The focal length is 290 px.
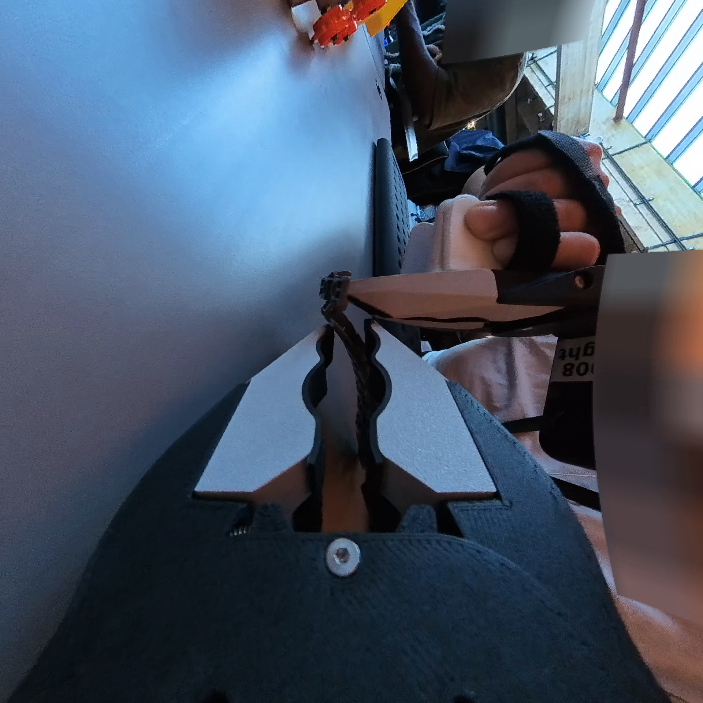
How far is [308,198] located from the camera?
0.679ft

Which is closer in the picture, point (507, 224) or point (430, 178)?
point (507, 224)

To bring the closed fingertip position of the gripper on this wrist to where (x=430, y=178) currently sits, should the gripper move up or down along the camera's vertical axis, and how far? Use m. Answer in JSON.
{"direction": "up", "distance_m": 0.706}

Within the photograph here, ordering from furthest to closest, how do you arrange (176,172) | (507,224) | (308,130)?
(308,130)
(507,224)
(176,172)

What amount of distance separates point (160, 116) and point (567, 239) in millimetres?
176

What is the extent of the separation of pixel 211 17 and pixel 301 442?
216mm

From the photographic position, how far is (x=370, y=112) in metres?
0.47

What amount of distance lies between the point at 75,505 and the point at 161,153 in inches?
4.49

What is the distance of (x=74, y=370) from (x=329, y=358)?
0.08 metres

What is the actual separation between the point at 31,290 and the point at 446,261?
0.14 metres

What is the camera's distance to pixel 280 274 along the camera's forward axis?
15.8 cm

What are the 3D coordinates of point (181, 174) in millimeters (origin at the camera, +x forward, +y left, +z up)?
(113, 65, 68)

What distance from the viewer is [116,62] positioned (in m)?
0.10

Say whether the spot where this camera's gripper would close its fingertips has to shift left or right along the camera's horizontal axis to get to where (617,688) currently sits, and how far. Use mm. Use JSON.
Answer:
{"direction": "right", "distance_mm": 35}

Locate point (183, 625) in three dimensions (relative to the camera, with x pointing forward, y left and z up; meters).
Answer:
(0.043, 0.024, -0.040)

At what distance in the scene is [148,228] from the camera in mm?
96

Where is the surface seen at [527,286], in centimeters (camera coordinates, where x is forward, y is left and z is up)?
(12.7, -7.6, 2.8)

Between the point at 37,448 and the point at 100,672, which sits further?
the point at 37,448

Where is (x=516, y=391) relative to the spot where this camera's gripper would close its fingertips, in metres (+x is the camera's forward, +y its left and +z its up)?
(0.187, -0.191, -0.060)

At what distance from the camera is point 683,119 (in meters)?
4.36

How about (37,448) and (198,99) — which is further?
(198,99)

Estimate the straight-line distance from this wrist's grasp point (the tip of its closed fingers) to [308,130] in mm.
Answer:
184

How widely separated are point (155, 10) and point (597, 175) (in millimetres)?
212

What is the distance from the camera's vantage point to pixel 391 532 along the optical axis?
18.3 centimetres

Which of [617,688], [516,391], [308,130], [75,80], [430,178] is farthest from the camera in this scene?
[430,178]

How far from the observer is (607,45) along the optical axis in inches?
192.99

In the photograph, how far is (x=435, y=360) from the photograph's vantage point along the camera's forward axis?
0.41 metres
